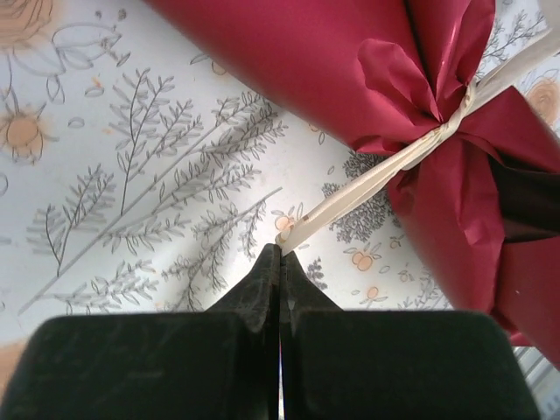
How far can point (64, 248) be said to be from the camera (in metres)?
0.16

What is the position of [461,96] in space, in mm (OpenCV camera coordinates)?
(78, -48, 143)

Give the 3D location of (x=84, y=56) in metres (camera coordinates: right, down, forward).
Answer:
(-0.081, -0.065, 0.143)

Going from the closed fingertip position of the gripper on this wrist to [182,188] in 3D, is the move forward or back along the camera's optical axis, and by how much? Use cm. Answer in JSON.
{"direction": "forward", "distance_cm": 2.1}

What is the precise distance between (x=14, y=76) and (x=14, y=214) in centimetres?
5.7

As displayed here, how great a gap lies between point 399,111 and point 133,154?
11.8cm

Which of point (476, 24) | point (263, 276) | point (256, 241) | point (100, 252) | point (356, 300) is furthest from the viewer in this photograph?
point (356, 300)

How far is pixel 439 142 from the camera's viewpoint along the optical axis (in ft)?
0.48

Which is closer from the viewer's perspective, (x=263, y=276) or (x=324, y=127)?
(x=263, y=276)

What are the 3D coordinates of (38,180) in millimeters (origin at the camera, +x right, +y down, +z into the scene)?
(-103, -13, 147)

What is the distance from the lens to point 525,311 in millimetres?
149

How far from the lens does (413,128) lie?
13.9 cm

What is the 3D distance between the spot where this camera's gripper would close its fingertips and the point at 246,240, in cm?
4.4

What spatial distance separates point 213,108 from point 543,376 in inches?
15.80

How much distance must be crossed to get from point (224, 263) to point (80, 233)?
0.234 ft

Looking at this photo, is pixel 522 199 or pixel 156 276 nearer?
pixel 522 199

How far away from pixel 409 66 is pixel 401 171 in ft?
0.17

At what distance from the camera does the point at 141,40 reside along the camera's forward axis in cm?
14.9

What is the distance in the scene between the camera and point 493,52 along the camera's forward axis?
0.724ft

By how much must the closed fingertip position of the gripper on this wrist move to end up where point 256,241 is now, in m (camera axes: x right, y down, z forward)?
(-0.012, -0.002, 0.042)

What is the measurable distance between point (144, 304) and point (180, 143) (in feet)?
0.28

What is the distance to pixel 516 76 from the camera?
0.14 m

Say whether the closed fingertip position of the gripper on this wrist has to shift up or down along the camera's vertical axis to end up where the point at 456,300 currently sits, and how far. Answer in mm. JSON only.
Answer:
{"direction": "down", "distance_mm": 28}

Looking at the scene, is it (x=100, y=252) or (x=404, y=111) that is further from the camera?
(x=100, y=252)

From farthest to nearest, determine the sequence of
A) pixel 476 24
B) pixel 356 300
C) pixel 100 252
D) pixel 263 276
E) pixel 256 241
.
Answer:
pixel 356 300 → pixel 256 241 → pixel 100 252 → pixel 476 24 → pixel 263 276

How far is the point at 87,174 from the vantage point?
0.504 ft

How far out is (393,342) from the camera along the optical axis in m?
0.03
